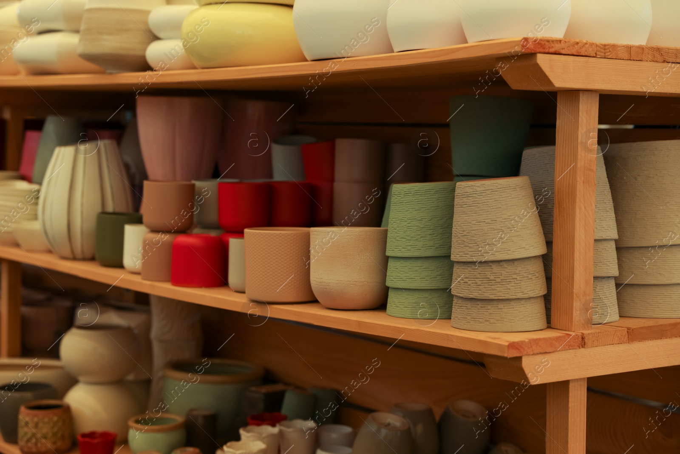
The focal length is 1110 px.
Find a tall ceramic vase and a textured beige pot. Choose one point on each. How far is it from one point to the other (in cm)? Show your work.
Tall ceramic vase: at (81, 195), depth ≈ 243.2 cm
Textured beige pot: at (348, 266), depth ≈ 186.9 cm
Difference in the image plane ≈ 59.7 cm
Depth difference = 243.2 - 186.9 = 56.3 cm
Total distance = sqrt(difference in the image plane^2 + depth difference^2) = sqrt(59.7^2 + 56.3^2) = 82.1 cm
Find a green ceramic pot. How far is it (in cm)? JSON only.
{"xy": [211, 389], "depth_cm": 243.3}
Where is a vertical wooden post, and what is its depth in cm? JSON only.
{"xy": [573, 209], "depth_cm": 168.4}
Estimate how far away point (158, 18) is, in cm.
226.9
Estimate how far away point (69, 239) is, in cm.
243.0
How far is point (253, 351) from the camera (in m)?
2.704
